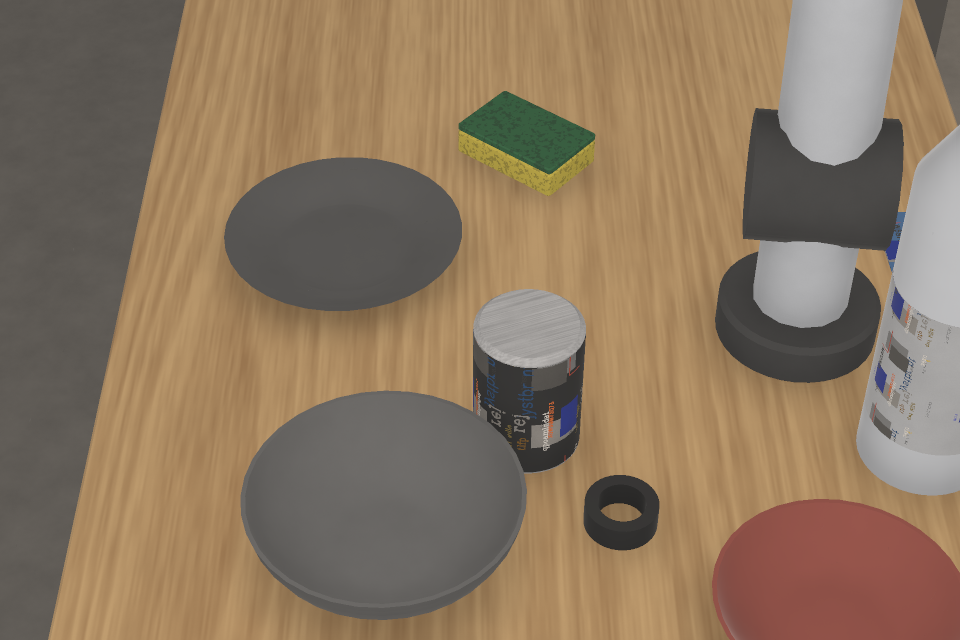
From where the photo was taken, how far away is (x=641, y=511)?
45.65 inches

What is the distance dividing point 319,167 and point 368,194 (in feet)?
0.153

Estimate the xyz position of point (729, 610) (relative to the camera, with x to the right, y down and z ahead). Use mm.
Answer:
(154, 180, 1074)

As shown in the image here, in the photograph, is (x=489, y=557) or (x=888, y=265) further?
(x=888, y=265)

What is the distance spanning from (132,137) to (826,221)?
5.807 ft

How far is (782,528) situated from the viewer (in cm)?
111.9

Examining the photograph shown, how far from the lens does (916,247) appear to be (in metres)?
1.058

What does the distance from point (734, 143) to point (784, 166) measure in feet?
1.014

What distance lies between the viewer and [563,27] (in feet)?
5.195

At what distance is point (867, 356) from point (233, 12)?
0.684 m

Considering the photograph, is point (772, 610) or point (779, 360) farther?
point (779, 360)

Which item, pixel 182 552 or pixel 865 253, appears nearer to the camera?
pixel 182 552

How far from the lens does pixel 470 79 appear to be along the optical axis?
59.98 inches

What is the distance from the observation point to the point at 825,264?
1.203 m

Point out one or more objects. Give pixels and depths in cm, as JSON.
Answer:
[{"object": "plate", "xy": [343, 234], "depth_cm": 136.4}, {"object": "can", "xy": [531, 374], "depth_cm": 111.6}]

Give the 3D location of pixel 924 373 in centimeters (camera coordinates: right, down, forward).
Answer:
(28.3, 3.4, 110.4)

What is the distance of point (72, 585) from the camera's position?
1.116 metres

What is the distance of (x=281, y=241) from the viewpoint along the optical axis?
4.453ft
